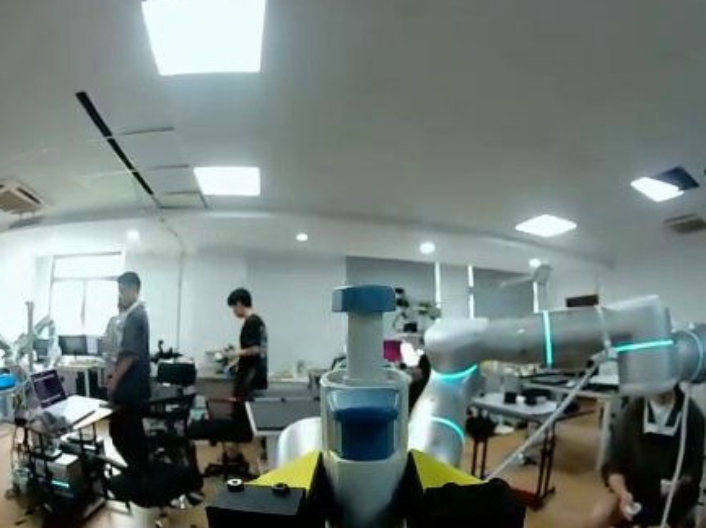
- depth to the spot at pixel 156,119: 1946 mm.
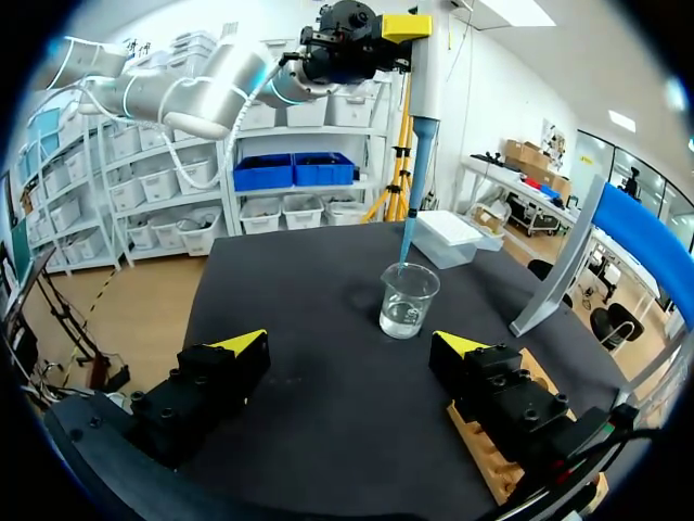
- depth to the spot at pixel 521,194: 1499 mm.
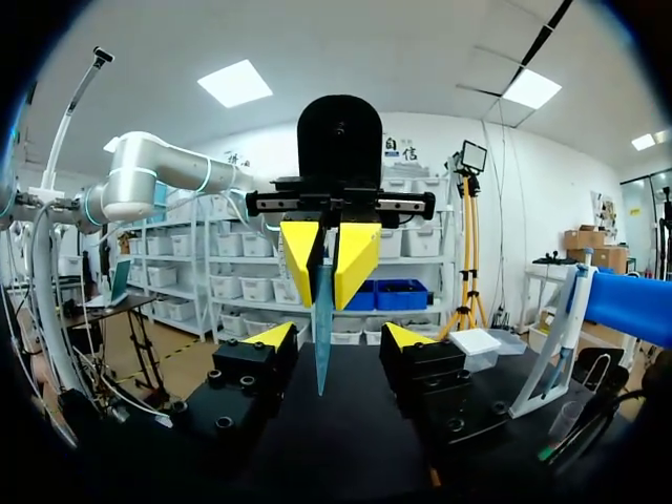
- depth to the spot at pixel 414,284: 2016 mm.
